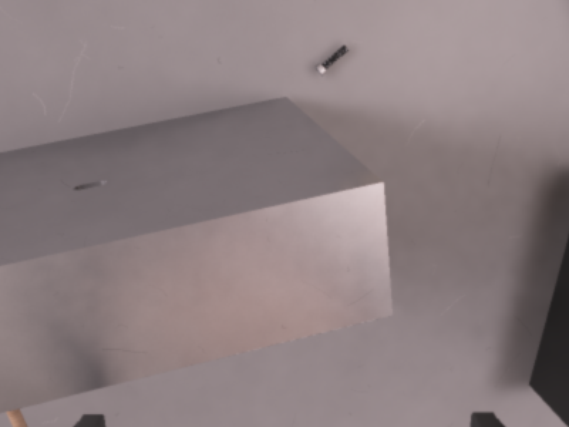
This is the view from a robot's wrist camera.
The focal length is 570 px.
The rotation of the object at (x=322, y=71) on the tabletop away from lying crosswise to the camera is 38°.
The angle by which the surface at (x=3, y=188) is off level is 90°.
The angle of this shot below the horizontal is 64°.
